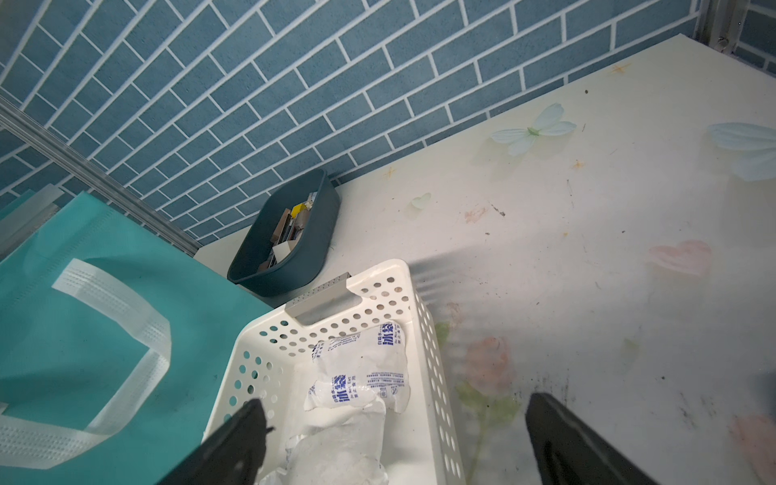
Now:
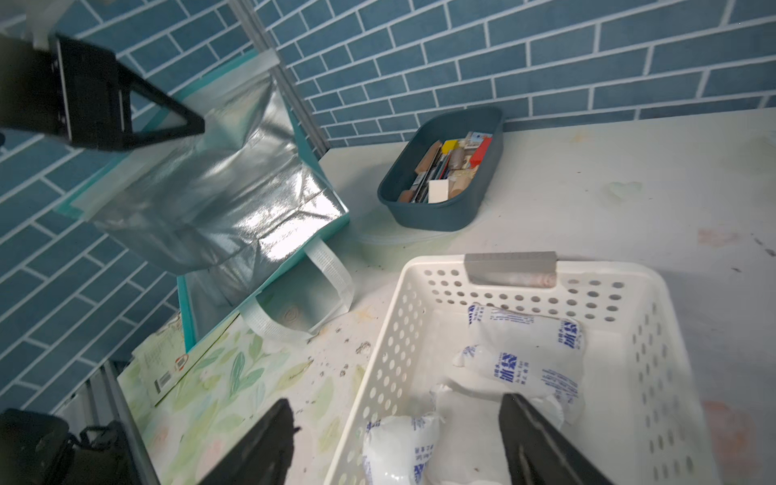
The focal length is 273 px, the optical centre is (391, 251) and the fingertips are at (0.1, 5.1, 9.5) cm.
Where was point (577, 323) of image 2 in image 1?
[393, 321]
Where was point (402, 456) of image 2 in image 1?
out of view
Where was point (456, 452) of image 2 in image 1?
out of view
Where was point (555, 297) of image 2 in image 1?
[368, 308]
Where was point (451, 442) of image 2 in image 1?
out of view
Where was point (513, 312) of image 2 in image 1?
[347, 335]
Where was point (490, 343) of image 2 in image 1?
[324, 373]
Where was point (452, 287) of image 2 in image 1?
[292, 337]
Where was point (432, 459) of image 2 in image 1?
out of view
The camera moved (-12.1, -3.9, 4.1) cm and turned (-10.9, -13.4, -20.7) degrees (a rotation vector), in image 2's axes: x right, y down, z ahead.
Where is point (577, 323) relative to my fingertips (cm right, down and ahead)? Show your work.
Match in image 1: (393, 321)
Lens distortion: small
With the camera's turn undone = (393, 321) rotated by (10.9, 13.4, 20.7) degrees = (440, 277)
Parallax in x = 440 − 577 = -137 px
Pixels from centre = 440 − 391 = 49 px
Depth = (focal length × move right − pixels from centre × move ahead) ÷ parallax = (273 × (-12.1) − 49 × 4.1) ÷ (-137) = (-3303.3 − 200.9) ÷ (-137) = -3504.2 ÷ (-137) = 25.6 cm
Right of the camera ≈ 17.5 cm
Down from the camera ≈ 6.2 cm
Offset = (right, down, depth) − fingertips = (17.5, 6.2, 25.6) − (0.1, 5.1, 9.5) = (17.4, 1.1, 16.1) cm
If I closed now, would that point be between the fingertips? no
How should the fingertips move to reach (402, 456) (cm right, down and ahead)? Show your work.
Match in image 1: out of view, so can't triangulate
Depth ≈ 20.4 cm
Right of the camera ≈ 0.8 cm
Down from the camera ≈ 14.3 cm
Offset = (right, down, depth) − fingertips = (0.8, 14.3, 20.4) − (0.1, 5.1, 9.5) = (0.7, 9.2, 10.9) cm
If I closed now, would that point be between the fingertips? no
